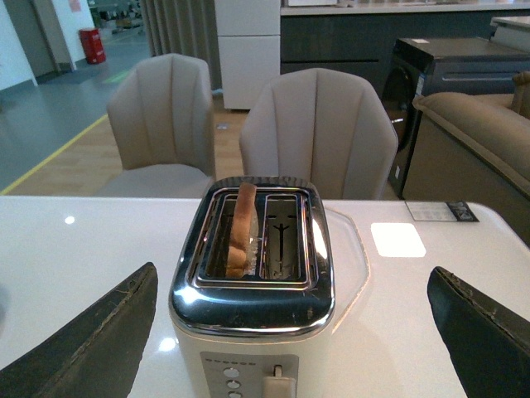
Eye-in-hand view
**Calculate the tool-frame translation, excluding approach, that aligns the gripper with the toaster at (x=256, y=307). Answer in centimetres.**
1.6 to the left, 14.6 down

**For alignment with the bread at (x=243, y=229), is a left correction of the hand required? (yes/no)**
yes

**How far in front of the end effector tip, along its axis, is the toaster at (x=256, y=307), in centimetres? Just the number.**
12.1

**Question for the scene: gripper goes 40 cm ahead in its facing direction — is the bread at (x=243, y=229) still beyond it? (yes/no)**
no

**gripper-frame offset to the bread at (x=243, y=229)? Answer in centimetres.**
3.1 to the left, 11.8 down, 19.7 forward

